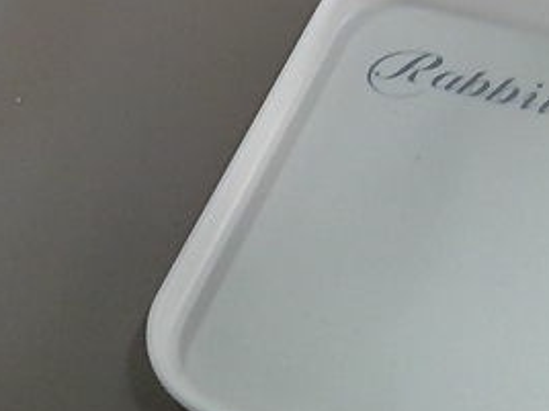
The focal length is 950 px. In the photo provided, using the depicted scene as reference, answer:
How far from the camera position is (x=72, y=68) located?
0.416 m

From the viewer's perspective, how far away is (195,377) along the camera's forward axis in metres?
0.324

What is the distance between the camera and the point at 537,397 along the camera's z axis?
0.316m

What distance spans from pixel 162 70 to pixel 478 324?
0.173 metres

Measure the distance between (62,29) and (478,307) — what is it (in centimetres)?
22.4

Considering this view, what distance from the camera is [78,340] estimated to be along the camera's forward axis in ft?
1.104

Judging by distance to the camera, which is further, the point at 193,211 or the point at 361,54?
the point at 361,54

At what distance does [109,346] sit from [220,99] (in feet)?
0.396

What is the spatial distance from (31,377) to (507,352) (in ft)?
0.533

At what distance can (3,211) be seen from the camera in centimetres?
37.2

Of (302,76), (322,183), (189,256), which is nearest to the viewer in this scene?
(189,256)

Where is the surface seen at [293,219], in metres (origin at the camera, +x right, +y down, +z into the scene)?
(0.007, 0.005, 0.361)

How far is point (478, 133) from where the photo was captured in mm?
379

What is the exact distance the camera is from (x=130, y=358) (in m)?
0.331

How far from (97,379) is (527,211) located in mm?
166

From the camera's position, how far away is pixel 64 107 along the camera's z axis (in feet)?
1.320

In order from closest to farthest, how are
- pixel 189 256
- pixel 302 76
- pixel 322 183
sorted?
pixel 189 256
pixel 322 183
pixel 302 76

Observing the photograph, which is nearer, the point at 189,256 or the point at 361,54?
the point at 189,256

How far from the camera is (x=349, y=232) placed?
35.6 centimetres

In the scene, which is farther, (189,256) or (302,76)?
(302,76)

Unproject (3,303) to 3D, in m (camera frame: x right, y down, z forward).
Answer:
(-0.102, 0.037, 0.347)

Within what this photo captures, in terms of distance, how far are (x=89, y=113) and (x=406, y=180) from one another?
136 millimetres

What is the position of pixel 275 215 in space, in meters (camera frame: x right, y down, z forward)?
(0.000, 0.004, 0.362)
